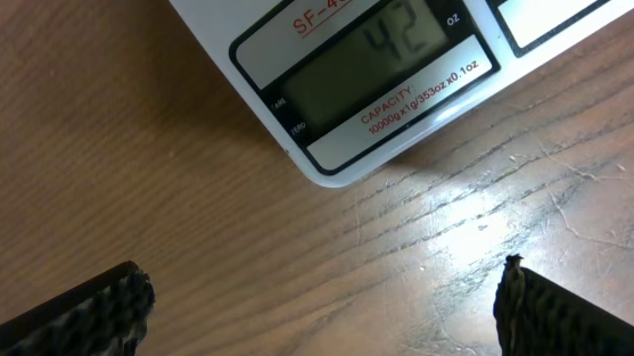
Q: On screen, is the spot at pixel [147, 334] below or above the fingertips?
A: below
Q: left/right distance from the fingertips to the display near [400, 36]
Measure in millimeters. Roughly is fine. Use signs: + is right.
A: 23
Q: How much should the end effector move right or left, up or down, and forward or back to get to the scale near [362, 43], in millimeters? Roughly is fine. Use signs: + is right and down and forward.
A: [12, -54, 48]
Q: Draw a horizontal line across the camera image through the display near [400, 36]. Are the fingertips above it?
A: no
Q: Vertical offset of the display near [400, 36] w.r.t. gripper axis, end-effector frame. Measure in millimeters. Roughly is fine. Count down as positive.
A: -56
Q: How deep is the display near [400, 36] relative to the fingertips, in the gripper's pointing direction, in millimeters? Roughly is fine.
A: 47
